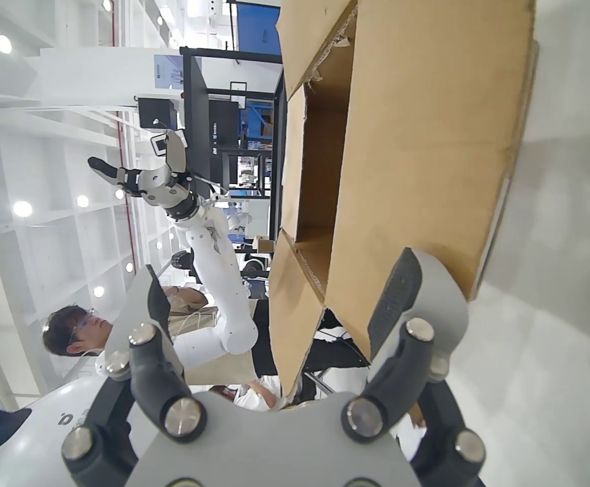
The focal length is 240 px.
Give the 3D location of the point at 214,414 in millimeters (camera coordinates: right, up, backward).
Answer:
(-20, -44, -61)

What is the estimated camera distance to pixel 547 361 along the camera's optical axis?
173 mm

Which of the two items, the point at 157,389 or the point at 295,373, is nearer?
the point at 157,389

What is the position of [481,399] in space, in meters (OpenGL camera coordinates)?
(0.180, -0.152, -0.230)

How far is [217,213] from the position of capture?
513 mm

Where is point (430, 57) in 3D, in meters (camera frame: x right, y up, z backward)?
(0.065, 0.088, -0.110)

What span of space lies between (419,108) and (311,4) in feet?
0.654

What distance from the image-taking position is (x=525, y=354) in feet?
0.624

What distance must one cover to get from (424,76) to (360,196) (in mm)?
77

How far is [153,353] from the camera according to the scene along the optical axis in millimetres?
72

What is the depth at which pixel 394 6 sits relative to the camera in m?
0.123

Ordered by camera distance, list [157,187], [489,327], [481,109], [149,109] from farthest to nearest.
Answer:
[149,109]
[157,187]
[489,327]
[481,109]

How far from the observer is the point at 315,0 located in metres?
0.212

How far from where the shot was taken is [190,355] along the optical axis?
0.596 m

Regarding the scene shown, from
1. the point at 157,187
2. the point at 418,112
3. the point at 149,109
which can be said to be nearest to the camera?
the point at 418,112

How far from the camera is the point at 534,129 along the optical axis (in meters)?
0.181

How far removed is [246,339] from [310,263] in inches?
15.57

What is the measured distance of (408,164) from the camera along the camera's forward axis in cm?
13.0

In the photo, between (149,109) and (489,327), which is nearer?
(489,327)

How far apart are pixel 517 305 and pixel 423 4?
227 millimetres

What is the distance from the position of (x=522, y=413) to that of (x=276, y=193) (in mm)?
1098

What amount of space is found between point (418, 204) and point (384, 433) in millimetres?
100

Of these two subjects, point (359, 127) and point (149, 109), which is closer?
point (359, 127)
